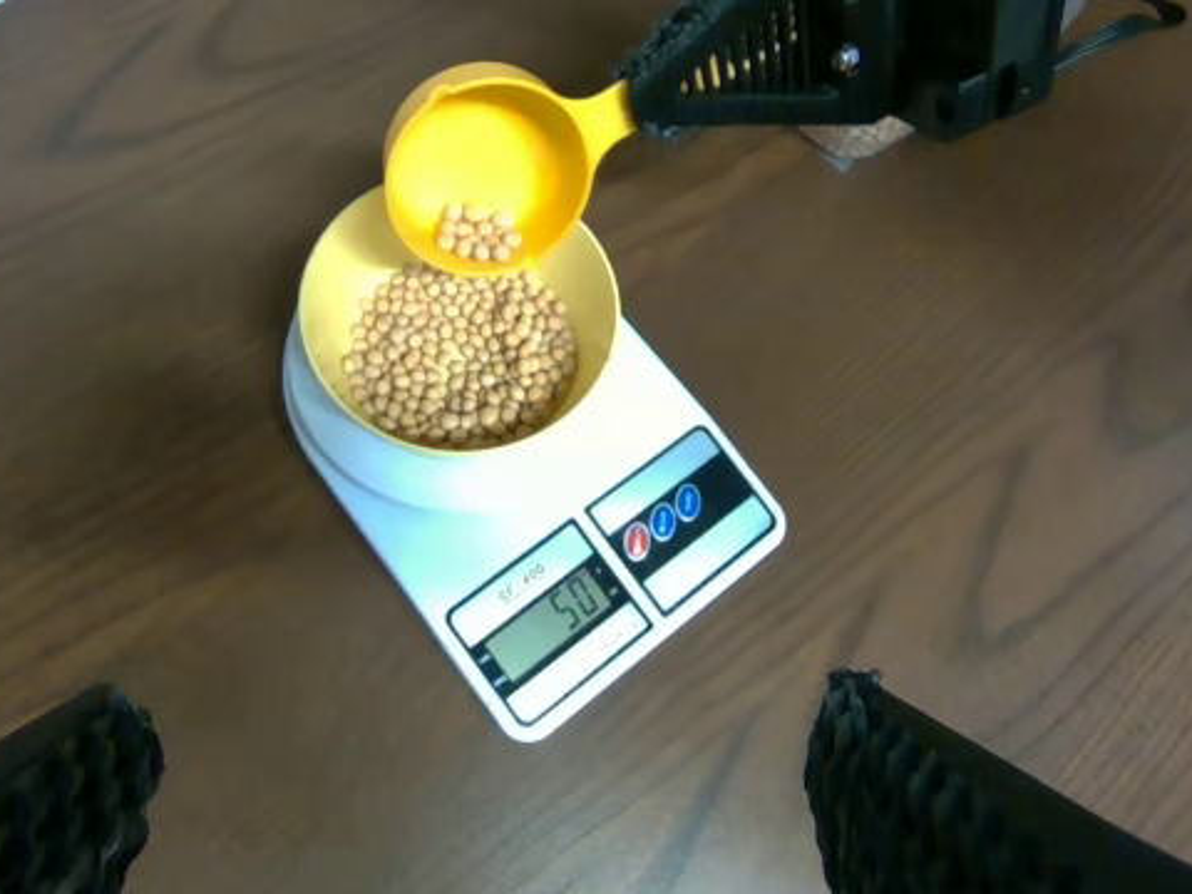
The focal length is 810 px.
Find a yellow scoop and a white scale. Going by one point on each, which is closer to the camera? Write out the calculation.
Yellow scoop: at (495, 147), depth ≈ 25.1 cm
White scale: at (562, 547), depth ≈ 33.6 cm
Compare the depths: 25.1 < 33.6
Closer to the camera: yellow scoop
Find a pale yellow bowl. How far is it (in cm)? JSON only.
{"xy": [358, 257], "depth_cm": 32.7}
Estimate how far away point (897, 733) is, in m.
0.08
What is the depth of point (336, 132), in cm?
42.7
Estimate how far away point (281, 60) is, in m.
0.44
